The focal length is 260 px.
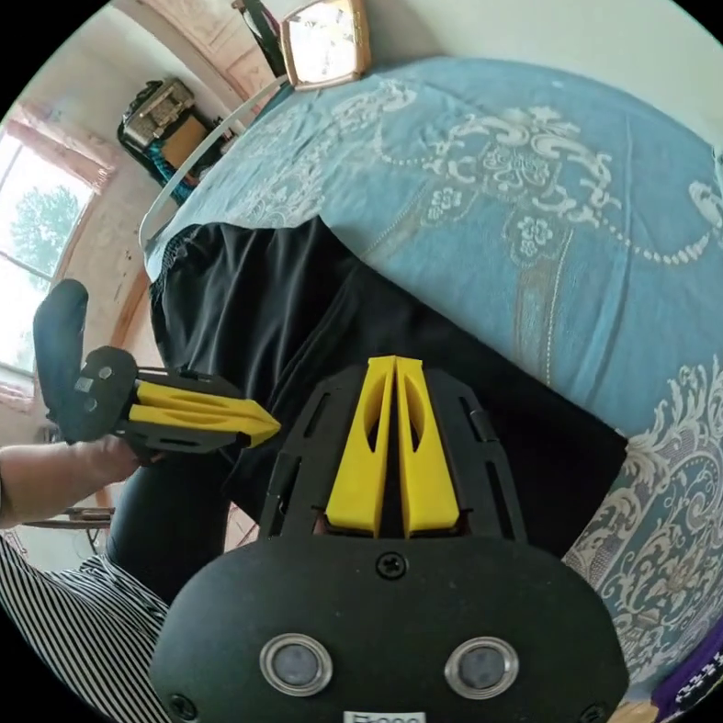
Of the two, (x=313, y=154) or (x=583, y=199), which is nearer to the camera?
(x=583, y=199)

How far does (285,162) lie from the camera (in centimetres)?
53.4

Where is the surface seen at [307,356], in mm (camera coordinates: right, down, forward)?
(-65, -6, 308)

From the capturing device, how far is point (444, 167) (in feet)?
1.056

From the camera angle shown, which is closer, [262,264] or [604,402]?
[604,402]

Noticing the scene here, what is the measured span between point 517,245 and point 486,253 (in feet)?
0.130

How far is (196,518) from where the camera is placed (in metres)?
0.348

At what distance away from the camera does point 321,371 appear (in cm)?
29.9

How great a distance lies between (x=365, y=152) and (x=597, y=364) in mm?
520

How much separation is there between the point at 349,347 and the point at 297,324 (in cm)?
8.3

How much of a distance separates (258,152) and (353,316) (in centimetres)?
77.8

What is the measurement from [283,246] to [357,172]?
195 mm

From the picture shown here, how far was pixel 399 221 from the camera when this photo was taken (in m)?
0.329

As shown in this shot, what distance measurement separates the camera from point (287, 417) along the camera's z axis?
30.0 cm

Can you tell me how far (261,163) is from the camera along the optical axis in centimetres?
60.0

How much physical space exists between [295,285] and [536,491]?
360mm

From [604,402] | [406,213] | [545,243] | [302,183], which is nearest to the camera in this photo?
[604,402]

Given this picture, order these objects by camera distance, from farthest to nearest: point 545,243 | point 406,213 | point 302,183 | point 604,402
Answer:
point 302,183 > point 406,213 > point 545,243 > point 604,402

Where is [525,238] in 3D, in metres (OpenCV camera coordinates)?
(0.189, -0.148, 0.245)

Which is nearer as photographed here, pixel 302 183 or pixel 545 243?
pixel 545 243

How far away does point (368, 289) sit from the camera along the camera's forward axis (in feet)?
0.962

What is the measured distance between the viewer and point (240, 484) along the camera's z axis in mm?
299

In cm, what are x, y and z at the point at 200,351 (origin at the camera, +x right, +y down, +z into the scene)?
(-28.9, -1.9, 42.0)
